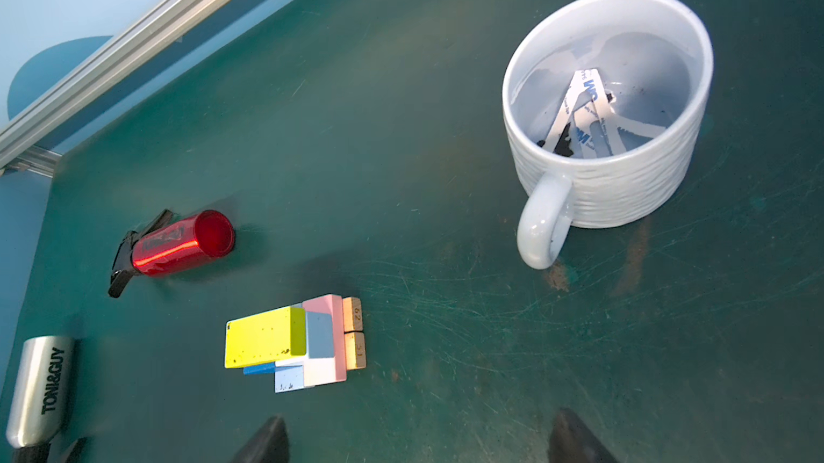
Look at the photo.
[request] To drag the yellow-green block located at 266,334 away from the white mug, should I pull it leftward in the picture?
[reply] yes
[request] Suppose a laser rangefinder on the camera measures both. Which reflection returns later, the red bottle located at 180,248 or the white mug?
[reply] the red bottle
[request] If someone said the red bottle located at 180,248 is nearer the camera than the yellow-green block located at 266,334, would they be wrong or right?
[reply] wrong
[request] Counting the white mug and the yellow-green block located at 266,334, how many lie further right in the image than the yellow-green block located at 266,334: one or none?
[reply] one
[request] For someone standing behind the camera and looking the same way, is the red bottle located at 180,248 to their left or right?
[reply] left
